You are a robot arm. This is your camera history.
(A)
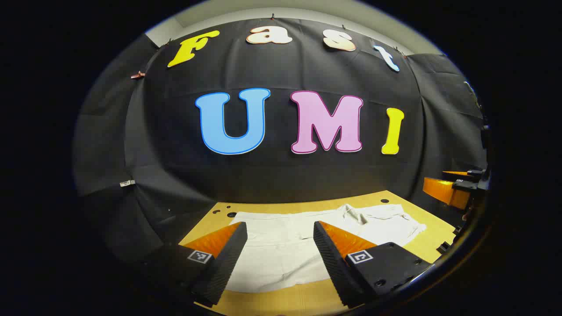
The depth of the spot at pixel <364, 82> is 47.7 cm.
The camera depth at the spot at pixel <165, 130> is 51.3 cm.
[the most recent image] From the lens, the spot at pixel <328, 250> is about 9.0 cm away.
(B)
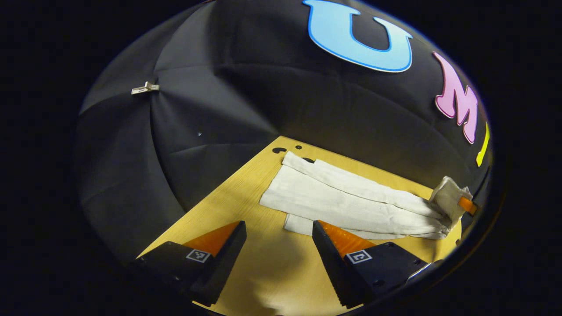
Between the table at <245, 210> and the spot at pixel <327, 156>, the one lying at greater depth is the spot at pixel <327, 156>.
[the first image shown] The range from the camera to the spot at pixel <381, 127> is 54.8 cm.
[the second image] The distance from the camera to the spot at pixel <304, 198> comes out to 29.1 cm.
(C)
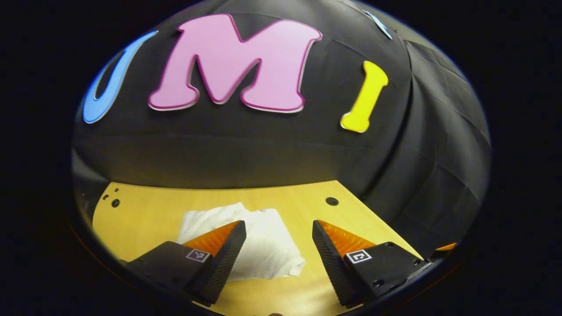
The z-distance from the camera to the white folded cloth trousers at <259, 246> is 27.7 cm.
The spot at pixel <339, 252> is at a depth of 8.0 cm.
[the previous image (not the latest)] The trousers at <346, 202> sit 29.4 cm from the camera.
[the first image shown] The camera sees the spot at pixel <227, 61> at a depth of 43.5 cm.
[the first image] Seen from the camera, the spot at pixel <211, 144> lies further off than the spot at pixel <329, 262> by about 47.4 cm.
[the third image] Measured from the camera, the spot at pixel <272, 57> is 20.6 cm away.
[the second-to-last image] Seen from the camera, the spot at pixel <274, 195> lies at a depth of 28.5 cm.
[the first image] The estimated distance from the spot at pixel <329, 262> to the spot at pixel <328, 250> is 1.3 cm.
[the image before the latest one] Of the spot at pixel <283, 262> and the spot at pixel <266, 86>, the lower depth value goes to the spot at pixel <283, 262>.
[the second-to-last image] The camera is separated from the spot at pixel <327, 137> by 45.0 cm.
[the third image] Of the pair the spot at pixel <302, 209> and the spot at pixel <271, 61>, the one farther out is the spot at pixel <302, 209>.
